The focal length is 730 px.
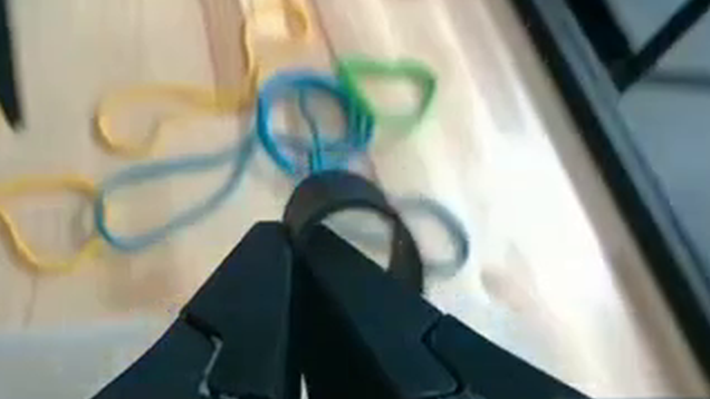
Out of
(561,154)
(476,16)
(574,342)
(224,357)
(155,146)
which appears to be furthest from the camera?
(476,16)

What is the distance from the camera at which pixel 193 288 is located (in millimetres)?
284

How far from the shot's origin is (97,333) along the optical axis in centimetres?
25.8

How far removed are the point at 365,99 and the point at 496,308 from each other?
0.385 feet

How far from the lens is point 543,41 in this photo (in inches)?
17.86

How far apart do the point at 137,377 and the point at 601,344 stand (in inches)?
12.64

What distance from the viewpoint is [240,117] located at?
340 mm

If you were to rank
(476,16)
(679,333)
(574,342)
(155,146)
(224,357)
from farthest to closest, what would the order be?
(476,16) > (679,333) > (574,342) > (155,146) > (224,357)

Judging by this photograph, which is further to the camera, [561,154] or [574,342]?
[561,154]

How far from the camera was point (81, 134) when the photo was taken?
0.300 meters

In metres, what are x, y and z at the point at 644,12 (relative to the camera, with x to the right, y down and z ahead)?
(0.783, -0.521, 2.111)

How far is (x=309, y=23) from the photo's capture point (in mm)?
395

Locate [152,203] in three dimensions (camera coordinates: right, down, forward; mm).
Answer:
(-85, 2, 297)

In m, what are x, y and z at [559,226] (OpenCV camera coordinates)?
(0.099, 0.012, 0.383)

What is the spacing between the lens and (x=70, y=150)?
0.293 meters

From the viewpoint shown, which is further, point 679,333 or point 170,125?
point 679,333

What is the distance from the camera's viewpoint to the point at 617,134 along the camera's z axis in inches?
16.36

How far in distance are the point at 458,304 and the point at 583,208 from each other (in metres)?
0.105

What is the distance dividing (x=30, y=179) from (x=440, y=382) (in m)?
0.255

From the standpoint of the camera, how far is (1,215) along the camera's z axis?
0.265 metres

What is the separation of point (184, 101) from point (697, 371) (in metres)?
0.266

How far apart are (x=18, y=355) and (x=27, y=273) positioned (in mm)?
32

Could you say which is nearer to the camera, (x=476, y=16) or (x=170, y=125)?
(x=170, y=125)
